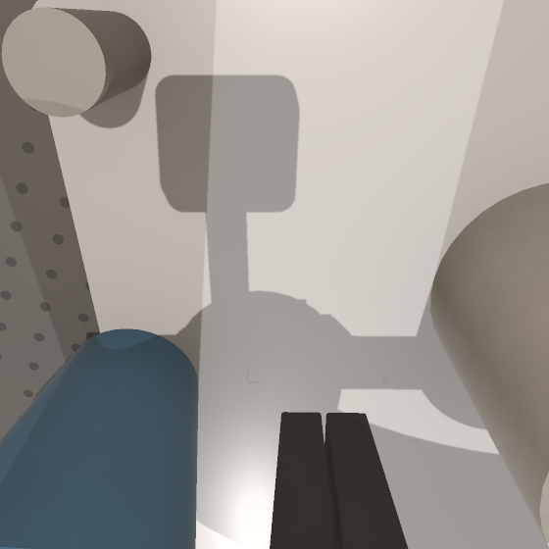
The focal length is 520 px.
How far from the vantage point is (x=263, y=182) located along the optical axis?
18.9cm

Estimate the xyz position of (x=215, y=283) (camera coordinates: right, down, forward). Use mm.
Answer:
(-24, 4, 207)

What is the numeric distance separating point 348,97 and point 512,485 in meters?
0.207

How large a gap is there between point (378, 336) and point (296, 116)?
9.7 centimetres

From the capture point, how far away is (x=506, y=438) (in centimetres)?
14.4

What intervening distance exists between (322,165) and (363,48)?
4.0 centimetres

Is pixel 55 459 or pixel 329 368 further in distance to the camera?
pixel 329 368

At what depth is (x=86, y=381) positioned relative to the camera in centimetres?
17.7

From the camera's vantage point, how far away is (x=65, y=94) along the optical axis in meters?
0.125

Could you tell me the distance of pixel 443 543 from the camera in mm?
277

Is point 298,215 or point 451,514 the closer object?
point 298,215

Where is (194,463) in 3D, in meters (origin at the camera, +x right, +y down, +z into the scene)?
(-0.028, 0.066, 0.181)

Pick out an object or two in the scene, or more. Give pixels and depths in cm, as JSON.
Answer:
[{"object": "cup", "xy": [106, 451], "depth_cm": 14.7}, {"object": "cylinder", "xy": [74, 58], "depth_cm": 12.2}]

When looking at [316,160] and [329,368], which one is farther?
[329,368]

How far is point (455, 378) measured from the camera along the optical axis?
22.9cm

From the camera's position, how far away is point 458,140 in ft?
0.600

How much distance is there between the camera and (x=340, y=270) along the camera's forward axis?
0.205 meters

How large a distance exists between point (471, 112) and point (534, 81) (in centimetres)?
2.2
